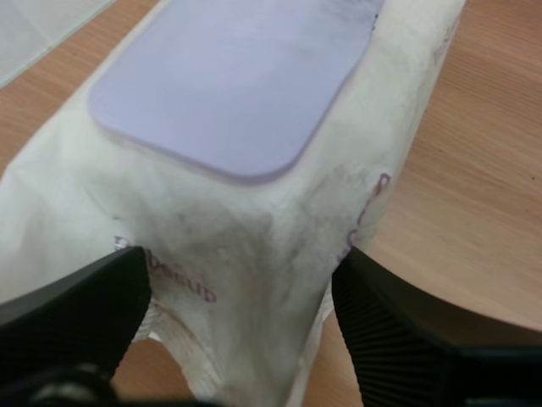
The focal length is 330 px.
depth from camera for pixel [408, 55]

4.4 in

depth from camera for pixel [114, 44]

8.3 in

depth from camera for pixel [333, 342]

5.5 in

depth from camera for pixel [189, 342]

4.5 in

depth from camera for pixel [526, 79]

8.1 in

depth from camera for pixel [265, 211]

3.4 in

